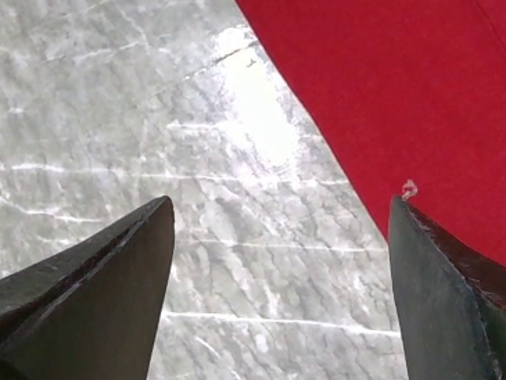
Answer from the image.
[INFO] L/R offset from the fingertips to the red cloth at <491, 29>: 9.6 cm to the right
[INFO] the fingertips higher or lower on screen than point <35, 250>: higher
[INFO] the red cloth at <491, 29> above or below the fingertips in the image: above
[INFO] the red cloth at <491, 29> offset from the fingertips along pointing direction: 12.6 cm
